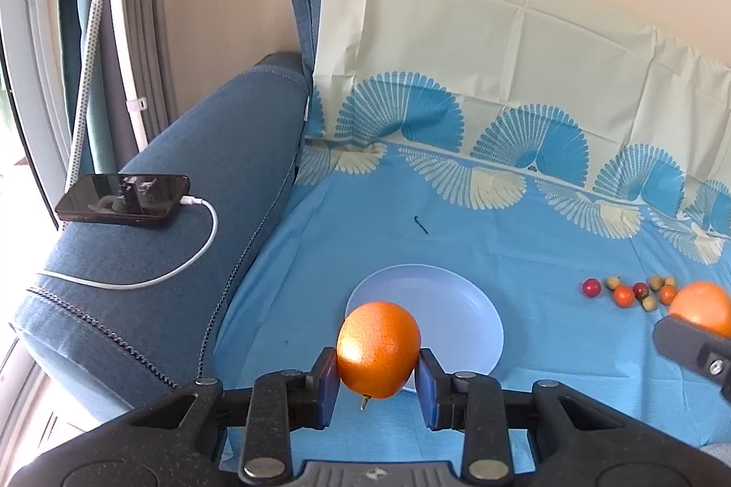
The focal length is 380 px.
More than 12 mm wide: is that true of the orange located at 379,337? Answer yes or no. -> Yes
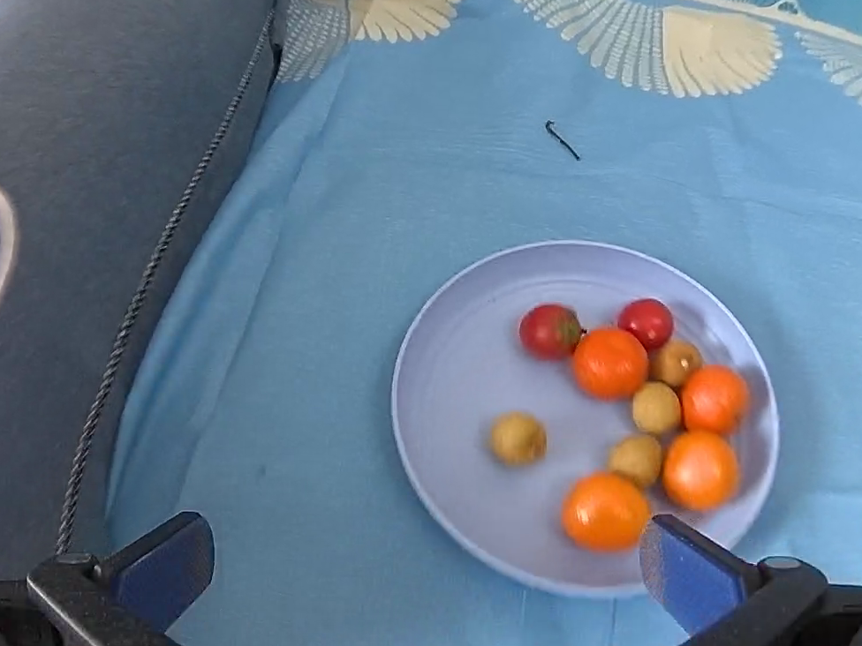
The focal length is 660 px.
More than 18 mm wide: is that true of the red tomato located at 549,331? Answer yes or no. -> Yes
